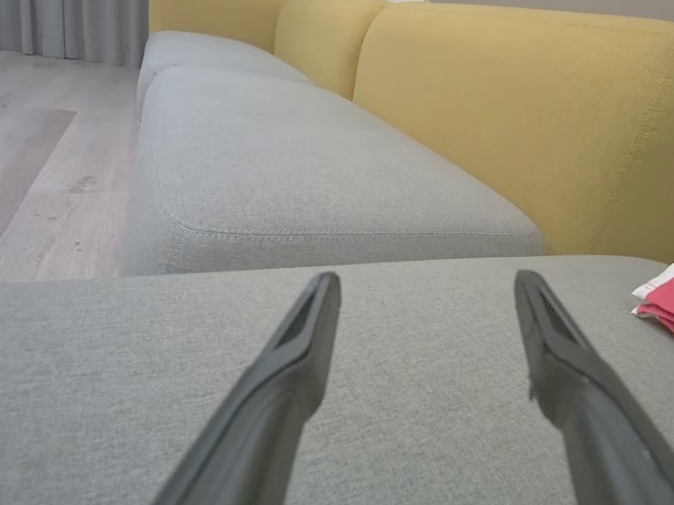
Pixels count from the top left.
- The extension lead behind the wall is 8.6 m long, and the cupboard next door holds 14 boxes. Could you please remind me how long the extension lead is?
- 8.6 m
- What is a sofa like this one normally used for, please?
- Sitting or lounging on
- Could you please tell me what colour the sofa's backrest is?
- The sofa's backrest is yellow.
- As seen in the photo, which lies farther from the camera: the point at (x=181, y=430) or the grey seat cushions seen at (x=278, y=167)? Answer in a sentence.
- Of the point at (x=181, y=430) and the grey seat cushions seen at (x=278, y=167), the one with the larger depth is the grey seat cushions seen at (x=278, y=167).
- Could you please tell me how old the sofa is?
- The photo can't show its age
